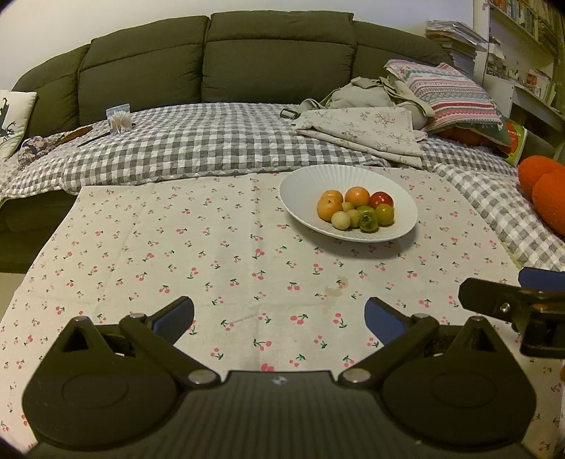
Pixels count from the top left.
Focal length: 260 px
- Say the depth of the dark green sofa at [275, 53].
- 82.4 centimeters
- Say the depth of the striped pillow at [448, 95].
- 58.2 centimeters
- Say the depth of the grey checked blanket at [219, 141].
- 51.2 centimeters
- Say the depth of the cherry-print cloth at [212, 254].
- 33.6 centimeters
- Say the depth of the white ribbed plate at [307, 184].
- 43.5 centimeters
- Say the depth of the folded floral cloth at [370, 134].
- 60.4 centimeters
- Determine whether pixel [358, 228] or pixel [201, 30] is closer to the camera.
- Pixel [358, 228]
